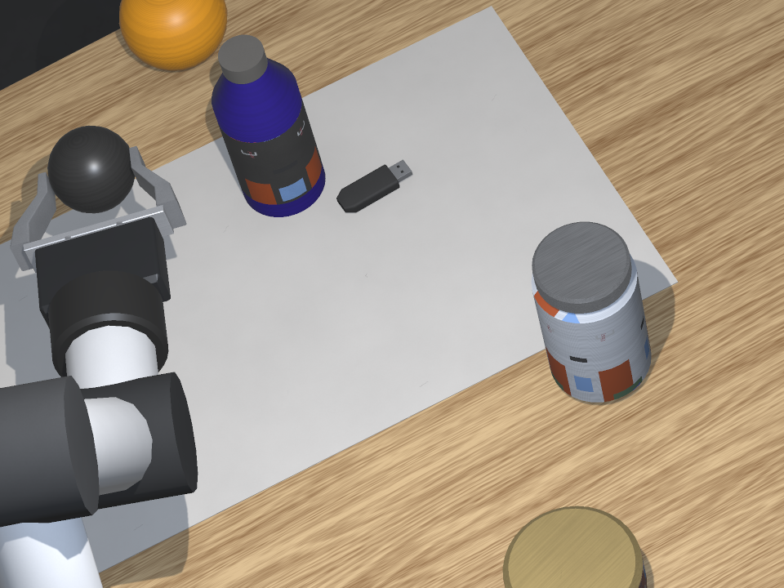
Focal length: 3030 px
Depth estimate for the plug at 372,187, please. roughly 6.7 ft
Judging from the image, how far is the jar at 590,312 from the plug at 372,187? roughly 0.8 ft
How far is pixel 72,247 away from pixel 718,25? roughly 1.6 ft
How far is pixel 218,283 from me, looking through this camera? roughly 6.6 ft
Please give distance of the ball at 91,169 from the bottle at 266,130. roughly 0.4 ft
